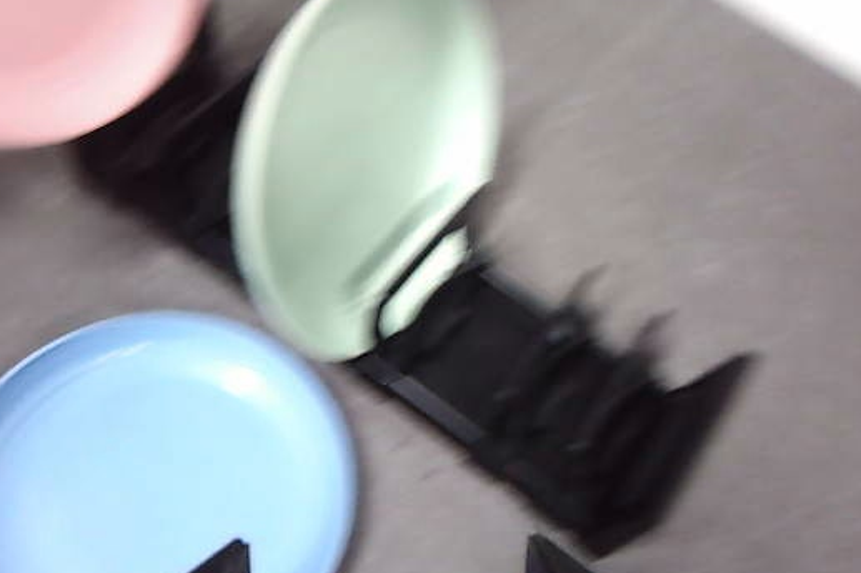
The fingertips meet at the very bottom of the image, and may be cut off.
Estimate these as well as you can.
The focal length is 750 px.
Left or right: where is the green plate at (x=367, y=139) relative to the jaws?
Answer: Left.
What is the projected distance from the fingertips to the blue plate at (x=152, y=438) along the approach direction? Round it.
Answer: 11 inches.
How far forward until the jaws are level with the green plate at (x=367, y=139)? Round it.
Answer: 13 inches.
distance left right from fingers to the blue plate at (x=152, y=438)? Round it.
Answer: 5 inches left.
Seen from my wrist camera, is the green plate at (x=367, y=139) above or below my line, and how far? Round it.
Answer: 2 inches up.
